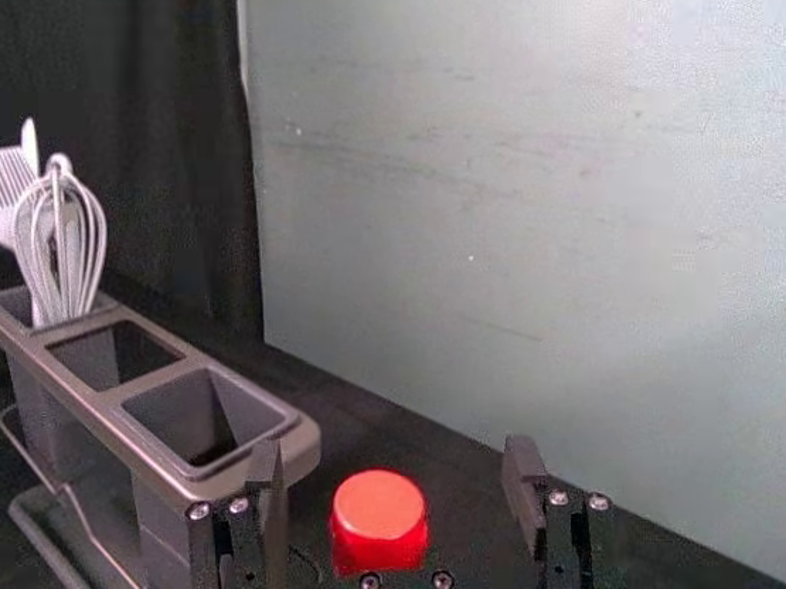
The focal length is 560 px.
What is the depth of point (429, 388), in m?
0.879
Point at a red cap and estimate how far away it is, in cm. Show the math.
Pixel: (378, 518)
Opposite edges: (330, 525), (424, 516)
Apparent size = √((424 - 330)² + (525 - 516)²) = 94 px
Physical size ≈ 2.9 cm
Distance from the camera = focal length × physical size / apparent size = 560 × 2.9 / 94 = 17.3 cm
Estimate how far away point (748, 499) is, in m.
0.625
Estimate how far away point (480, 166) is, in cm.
72.7
